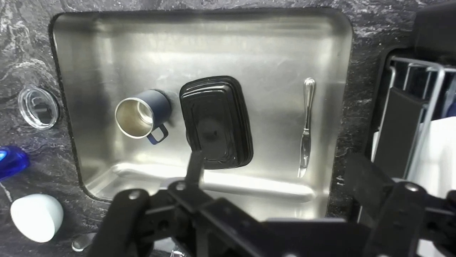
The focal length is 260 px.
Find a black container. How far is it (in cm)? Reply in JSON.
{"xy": [217, 122], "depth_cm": 57.8}
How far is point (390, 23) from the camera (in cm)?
35.3
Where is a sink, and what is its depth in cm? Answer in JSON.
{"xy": [278, 43], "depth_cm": 53.5}
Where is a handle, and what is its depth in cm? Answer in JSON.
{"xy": [165, 135], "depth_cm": 62.2}
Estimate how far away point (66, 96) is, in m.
0.541
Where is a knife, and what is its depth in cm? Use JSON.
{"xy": [306, 129], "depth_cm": 57.6}
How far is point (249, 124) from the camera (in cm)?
60.3
